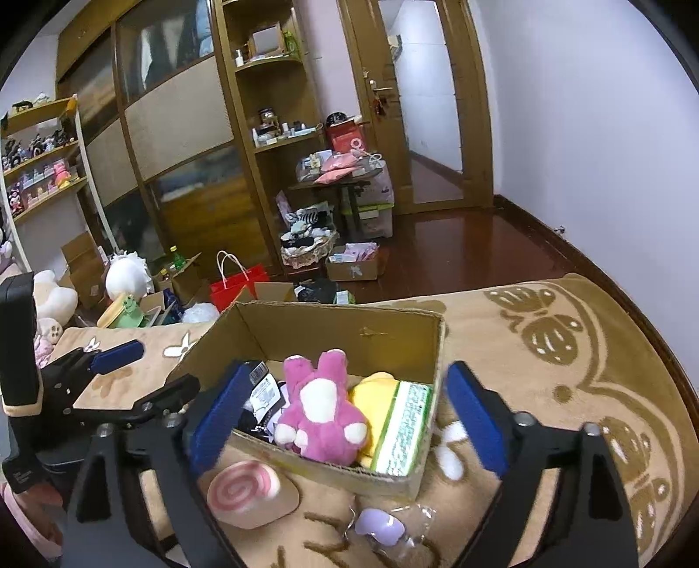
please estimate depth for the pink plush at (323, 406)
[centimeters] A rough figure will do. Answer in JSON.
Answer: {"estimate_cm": 21}
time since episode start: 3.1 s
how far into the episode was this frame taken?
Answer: It was taken 3.1 s after the episode started.
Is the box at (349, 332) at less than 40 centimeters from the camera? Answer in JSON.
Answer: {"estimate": true}
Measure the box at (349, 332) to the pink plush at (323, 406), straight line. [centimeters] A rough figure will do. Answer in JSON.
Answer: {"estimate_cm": 9}
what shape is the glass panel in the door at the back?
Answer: roughly a tall rectangle
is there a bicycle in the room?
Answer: No, there's no bicycle in view.
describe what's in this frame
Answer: Black gripper arms with blue pads reach toward an open cardboard box holding a plush toy and other items on a patterned tan blanket, in a cluttered room with a wardrobe, shelves and a door.
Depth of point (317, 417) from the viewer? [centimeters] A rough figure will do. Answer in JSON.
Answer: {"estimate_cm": 20}
